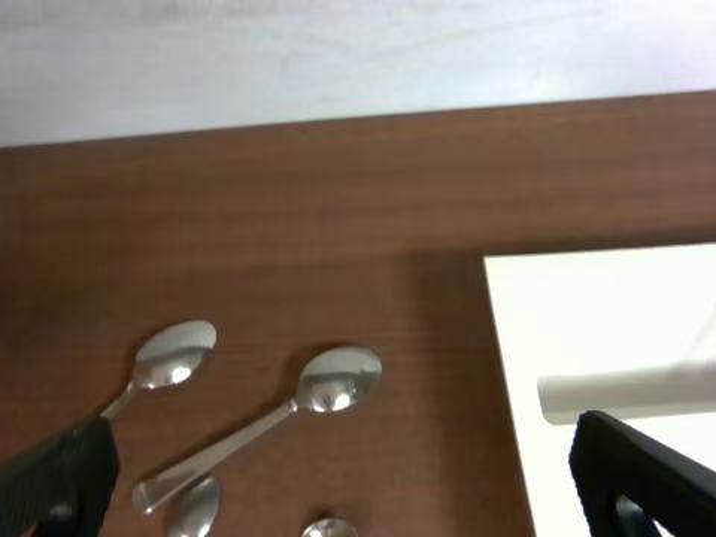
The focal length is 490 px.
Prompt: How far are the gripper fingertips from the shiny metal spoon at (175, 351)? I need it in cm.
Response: 28.5 cm

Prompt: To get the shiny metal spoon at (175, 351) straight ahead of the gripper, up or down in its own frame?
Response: down

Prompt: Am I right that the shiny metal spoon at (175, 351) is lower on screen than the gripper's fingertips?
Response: no

